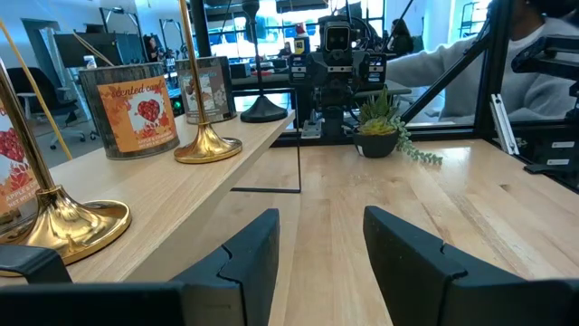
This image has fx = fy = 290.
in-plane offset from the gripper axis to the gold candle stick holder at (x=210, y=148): left by 3 inches; down by 1 inch
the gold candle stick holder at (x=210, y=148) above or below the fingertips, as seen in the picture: above
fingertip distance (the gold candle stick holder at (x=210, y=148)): 7 inches
